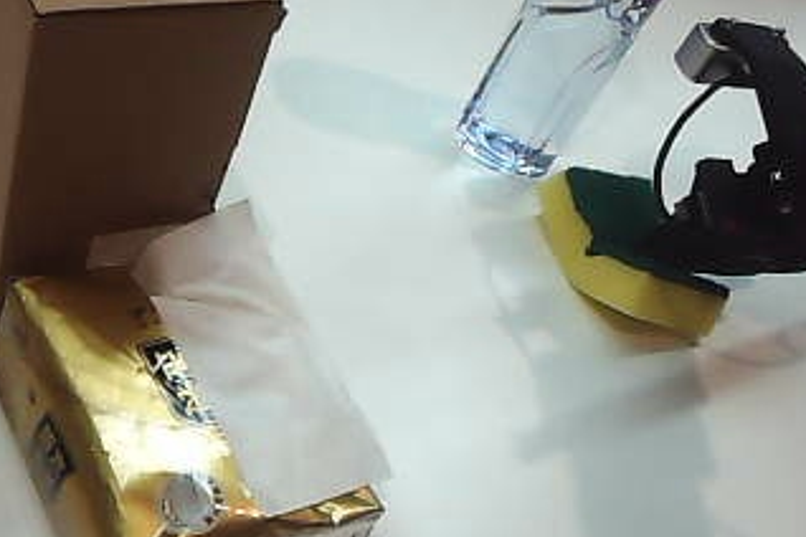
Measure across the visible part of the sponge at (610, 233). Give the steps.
True size ≈ 11.0 cm
Edges: (565, 170), (684, 337)
Size in pixels = √((684 - 565)² + (337 - 170)²) = 205 px
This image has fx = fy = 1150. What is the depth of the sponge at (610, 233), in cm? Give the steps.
Distance from the camera = focal length × true size / size in pixels = 1150 × 11.0 / 205 = 61.7 cm
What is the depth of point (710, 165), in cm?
57.0
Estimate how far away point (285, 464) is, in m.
0.41
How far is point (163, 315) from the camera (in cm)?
43.3
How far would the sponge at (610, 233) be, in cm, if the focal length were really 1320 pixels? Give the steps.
Distance from the camera = focal length × true size / size in pixels = 1320 × 11.0 / 205 = 70.8 cm
